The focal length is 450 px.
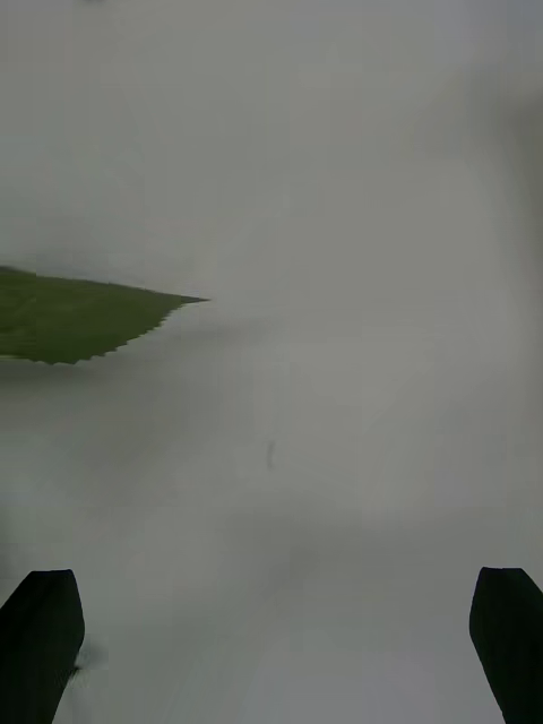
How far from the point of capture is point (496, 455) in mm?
173

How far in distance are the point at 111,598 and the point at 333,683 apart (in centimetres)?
10.1

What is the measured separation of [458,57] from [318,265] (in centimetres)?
8.4

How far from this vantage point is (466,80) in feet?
0.49

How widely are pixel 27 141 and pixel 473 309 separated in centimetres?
16.7

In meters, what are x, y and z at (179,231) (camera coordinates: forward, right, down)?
(0.156, -0.030, -0.046)

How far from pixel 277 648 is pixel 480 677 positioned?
89 millimetres

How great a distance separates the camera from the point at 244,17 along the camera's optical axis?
5.71 inches

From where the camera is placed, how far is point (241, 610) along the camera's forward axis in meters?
0.18

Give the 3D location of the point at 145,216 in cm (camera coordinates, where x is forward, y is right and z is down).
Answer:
(15.5, -4.2, -5.1)

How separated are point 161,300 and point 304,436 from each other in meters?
0.07

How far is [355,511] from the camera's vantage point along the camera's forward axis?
0.575ft

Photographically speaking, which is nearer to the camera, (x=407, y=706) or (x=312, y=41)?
(x=312, y=41)

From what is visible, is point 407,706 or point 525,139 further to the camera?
point 407,706

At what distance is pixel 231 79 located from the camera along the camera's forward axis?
14.8cm

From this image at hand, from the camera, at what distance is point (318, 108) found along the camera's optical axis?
0.15m

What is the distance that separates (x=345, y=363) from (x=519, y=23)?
5.07 inches

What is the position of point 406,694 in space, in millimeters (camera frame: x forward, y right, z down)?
(190, 61, 143)

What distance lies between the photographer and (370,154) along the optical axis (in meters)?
0.15

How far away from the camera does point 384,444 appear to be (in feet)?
0.56

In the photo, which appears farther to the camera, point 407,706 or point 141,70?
point 407,706
